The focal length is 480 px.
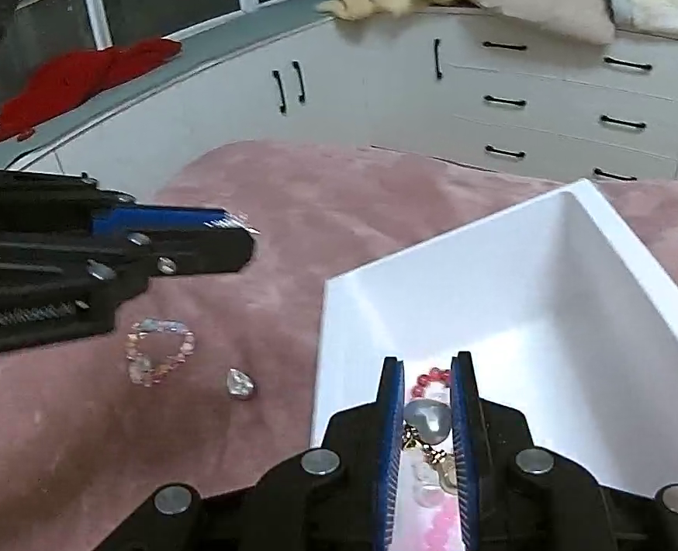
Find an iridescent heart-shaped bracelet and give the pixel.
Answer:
(158, 352)

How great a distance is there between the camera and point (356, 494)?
73mm

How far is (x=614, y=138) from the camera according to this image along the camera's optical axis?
111.4 cm

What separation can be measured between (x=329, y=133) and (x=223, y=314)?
122.3 centimetres

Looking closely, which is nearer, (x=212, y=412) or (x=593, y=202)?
(x=593, y=202)

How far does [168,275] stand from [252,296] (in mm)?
255

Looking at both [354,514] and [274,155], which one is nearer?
[354,514]

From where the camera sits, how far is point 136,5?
55.89 inches

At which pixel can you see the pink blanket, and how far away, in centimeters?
[81, 430], 35.0 centimeters

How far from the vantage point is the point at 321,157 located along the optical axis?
21.51 inches

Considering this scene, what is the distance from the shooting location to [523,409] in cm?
28.1

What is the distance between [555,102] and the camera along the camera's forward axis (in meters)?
1.171

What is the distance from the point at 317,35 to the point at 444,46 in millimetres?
391

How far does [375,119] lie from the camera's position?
163.4 cm

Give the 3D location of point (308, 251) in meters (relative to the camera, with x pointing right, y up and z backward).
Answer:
(-0.028, 0.022, -0.437)

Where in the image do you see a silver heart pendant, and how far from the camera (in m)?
[426, 420], 0.119 m

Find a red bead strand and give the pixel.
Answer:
[430,381]

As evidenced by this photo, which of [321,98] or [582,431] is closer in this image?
[582,431]

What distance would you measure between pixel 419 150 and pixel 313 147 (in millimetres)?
1105

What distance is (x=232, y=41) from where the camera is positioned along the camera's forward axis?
1226 millimetres

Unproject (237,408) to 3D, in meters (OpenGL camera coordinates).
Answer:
(-0.077, -0.098, -0.338)
